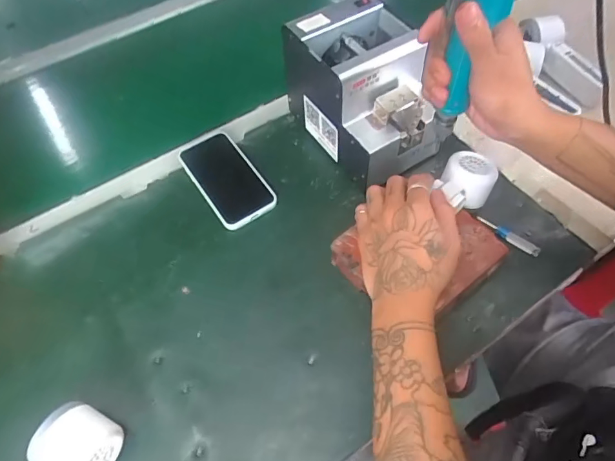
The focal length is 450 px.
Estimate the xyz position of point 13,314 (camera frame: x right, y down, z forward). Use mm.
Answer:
(-320, 91, 510)

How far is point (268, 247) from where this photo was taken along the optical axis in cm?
54.7

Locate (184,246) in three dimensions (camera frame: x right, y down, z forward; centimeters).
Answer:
(-14.7, 1.9, 55.0)

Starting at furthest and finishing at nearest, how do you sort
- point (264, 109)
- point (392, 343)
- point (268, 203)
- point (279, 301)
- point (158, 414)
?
point (264, 109) → point (268, 203) → point (279, 301) → point (158, 414) → point (392, 343)

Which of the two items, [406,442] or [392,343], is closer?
[406,442]

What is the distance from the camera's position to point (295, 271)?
1.733 ft

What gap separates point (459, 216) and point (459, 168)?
54 mm

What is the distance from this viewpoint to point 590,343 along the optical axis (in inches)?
23.75

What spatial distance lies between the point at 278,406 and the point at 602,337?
1.513 feet

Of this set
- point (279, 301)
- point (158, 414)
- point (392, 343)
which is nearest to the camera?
point (392, 343)

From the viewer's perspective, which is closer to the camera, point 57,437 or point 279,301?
point 57,437

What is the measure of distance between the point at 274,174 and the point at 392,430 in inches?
14.04

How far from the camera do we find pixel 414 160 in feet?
1.906

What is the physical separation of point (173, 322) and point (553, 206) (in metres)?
0.468

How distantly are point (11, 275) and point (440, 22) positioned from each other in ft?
1.722

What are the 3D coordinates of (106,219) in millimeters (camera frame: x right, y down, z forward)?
(-244, -13, 561)

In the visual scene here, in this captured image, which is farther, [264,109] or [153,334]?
[264,109]

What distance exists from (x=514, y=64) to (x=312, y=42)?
0.237 metres

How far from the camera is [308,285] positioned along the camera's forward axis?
0.518m

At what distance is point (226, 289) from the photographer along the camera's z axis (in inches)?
20.54

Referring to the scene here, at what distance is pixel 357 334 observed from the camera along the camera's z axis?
474 millimetres

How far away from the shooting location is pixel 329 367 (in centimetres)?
46.1

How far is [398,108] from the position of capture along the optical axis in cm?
51.9
